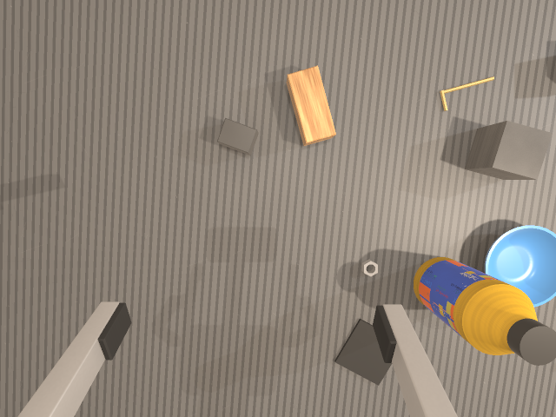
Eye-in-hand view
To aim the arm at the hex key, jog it 21.0 cm right and 3.9 cm up.
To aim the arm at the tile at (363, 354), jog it 11.0 cm right and 24.1 cm down.
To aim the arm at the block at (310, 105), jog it 4.1 cm right and 2.7 cm up.
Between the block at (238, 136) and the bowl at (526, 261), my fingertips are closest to the block.
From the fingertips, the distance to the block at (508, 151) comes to 32.4 cm.
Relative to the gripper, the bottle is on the right.
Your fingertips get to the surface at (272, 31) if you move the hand 0.1 cm right, 9.3 cm up and 31.6 cm forward.
